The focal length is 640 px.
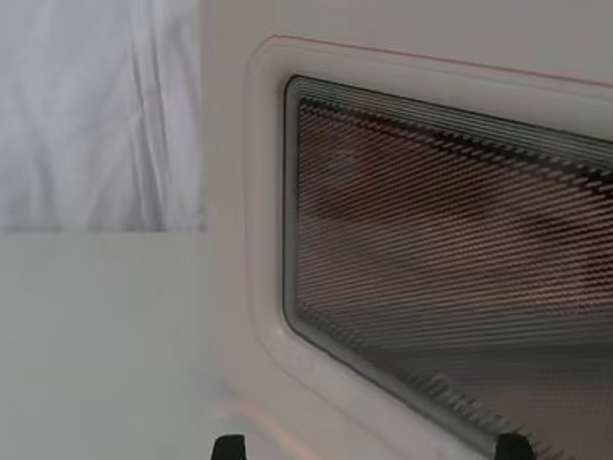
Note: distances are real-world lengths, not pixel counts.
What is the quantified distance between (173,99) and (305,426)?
1.383 feet

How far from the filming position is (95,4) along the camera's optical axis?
621mm

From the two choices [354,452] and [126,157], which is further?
[126,157]

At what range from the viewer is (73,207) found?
689mm

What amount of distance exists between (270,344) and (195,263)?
0.830 ft

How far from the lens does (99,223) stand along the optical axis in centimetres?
69.6

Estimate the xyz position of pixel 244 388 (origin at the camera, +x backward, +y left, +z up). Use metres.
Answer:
(-0.368, 0.035, -0.091)

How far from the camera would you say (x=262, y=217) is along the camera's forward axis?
30.9 centimetres

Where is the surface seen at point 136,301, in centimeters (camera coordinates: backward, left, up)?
(-50.7, 13.3, -5.6)

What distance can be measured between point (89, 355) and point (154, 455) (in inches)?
4.53

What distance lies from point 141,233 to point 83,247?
0.10 m

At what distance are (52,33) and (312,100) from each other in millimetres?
456

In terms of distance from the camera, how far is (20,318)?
0.48 m

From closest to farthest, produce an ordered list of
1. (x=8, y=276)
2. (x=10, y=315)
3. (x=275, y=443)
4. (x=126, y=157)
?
(x=275, y=443) < (x=10, y=315) < (x=8, y=276) < (x=126, y=157)

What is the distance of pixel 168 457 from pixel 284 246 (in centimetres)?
13.9

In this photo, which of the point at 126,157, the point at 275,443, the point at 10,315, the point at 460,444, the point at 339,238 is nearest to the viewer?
the point at 460,444

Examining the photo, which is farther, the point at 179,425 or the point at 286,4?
the point at 179,425

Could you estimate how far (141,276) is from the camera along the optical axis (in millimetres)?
546

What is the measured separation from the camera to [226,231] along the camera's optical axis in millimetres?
336

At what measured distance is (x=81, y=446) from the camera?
35.7 centimetres

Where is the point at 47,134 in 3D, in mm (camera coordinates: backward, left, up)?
(-661, 263, 97)

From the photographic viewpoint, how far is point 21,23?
24.55 inches

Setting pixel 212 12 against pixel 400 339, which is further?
pixel 212 12
